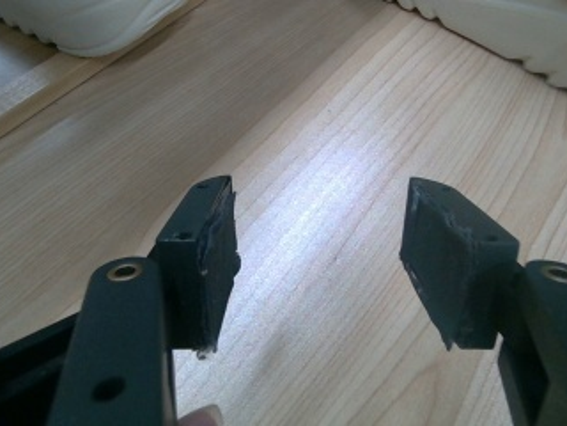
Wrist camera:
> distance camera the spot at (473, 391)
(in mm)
136 mm
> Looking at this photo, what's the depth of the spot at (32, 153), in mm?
198 mm
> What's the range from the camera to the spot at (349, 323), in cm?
14.9 cm
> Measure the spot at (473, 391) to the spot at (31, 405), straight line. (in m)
0.135 m
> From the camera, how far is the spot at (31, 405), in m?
0.066 m
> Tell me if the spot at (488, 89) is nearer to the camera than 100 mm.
no
